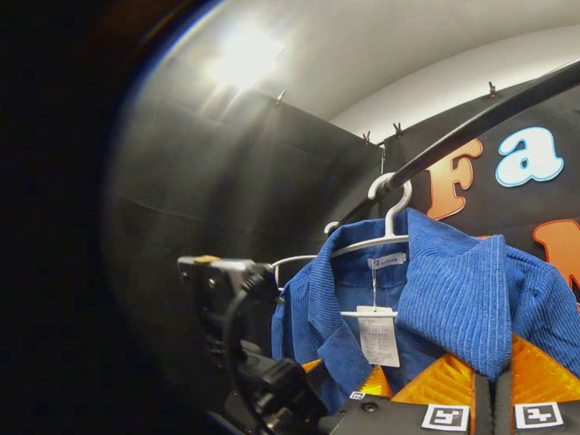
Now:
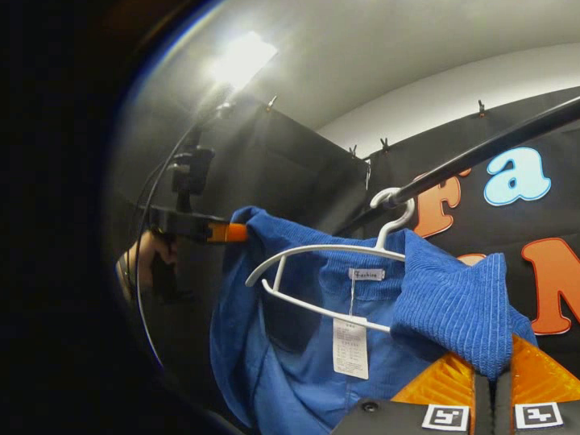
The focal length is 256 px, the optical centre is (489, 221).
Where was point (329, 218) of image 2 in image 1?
[344, 205]
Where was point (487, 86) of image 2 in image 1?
[497, 68]
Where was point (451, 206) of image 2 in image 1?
[463, 188]
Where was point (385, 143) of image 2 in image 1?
[398, 128]
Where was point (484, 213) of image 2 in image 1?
[496, 195]
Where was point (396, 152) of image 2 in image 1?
[409, 136]
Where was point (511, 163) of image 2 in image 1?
[522, 143]
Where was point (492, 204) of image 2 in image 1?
[504, 185]
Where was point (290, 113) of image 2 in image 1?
[300, 104]
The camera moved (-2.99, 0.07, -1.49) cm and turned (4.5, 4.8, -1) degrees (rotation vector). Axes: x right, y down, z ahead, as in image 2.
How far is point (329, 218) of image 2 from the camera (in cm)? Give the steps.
In image 1: (344, 205)
Lens distortion: too large to triangulate
Depth ≈ 103.7 cm
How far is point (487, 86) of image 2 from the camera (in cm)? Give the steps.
In image 1: (497, 68)
Lens distortion: too large to triangulate
Depth ≈ 154.3 cm
